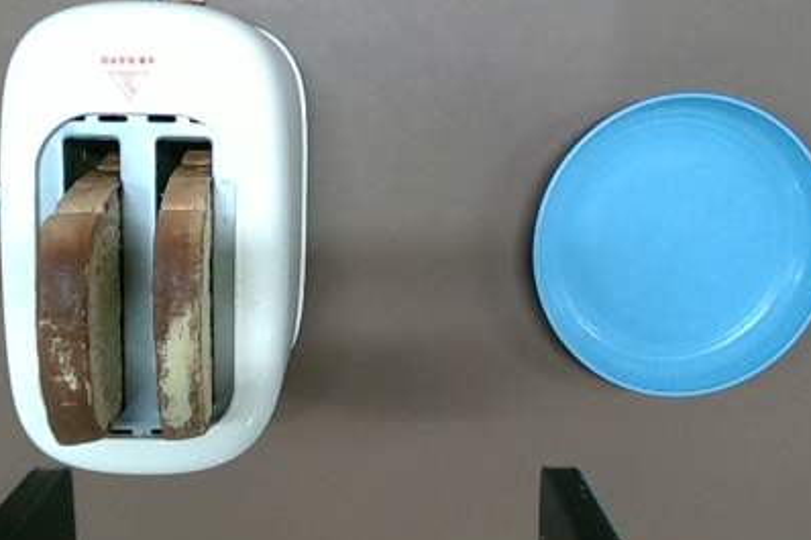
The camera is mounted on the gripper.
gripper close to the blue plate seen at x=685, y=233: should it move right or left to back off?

left

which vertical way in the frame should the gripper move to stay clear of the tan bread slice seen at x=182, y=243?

down

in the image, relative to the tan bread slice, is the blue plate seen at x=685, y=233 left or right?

right

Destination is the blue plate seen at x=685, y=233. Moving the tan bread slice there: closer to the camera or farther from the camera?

farther

